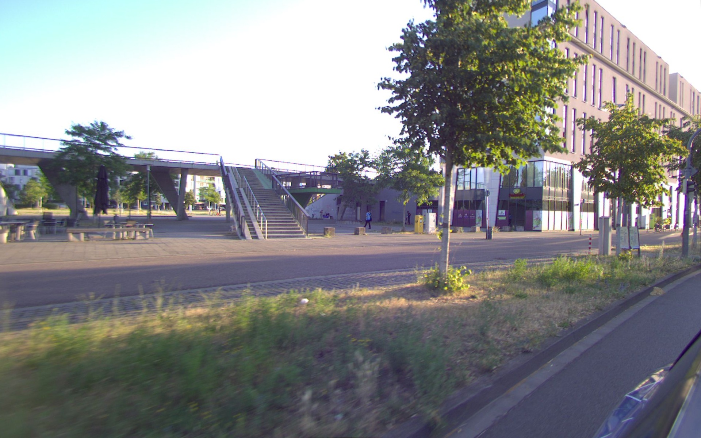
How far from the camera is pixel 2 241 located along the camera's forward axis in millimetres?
13679

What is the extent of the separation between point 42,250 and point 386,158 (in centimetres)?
2224

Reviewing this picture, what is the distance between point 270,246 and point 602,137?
12537 mm

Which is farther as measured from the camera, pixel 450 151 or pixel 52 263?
pixel 52 263

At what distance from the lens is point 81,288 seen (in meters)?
7.34

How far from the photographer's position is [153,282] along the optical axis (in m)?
7.97

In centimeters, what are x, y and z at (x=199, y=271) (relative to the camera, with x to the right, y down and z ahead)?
(-379, 142, 942)

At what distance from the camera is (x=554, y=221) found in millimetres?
36397

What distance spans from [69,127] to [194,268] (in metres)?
27.1

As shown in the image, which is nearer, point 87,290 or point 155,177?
point 87,290

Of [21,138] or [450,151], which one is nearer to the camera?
[450,151]

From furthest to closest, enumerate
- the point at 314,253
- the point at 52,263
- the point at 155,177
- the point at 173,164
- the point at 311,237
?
the point at 155,177
the point at 173,164
the point at 311,237
the point at 314,253
the point at 52,263

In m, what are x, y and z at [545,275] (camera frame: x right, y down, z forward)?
(4.37, 1.27, 7.95)

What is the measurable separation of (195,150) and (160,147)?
339 centimetres

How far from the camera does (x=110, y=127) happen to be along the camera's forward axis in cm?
2943

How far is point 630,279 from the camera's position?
785 cm

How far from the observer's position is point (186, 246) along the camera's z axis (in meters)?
14.2

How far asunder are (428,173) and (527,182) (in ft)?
43.3

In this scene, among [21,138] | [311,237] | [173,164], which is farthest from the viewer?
[173,164]

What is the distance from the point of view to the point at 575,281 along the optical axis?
7.45m

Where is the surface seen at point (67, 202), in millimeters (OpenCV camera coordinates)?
(-29121, -1235, 37932)

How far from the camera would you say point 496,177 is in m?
39.3

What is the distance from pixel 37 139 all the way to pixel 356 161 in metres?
31.2
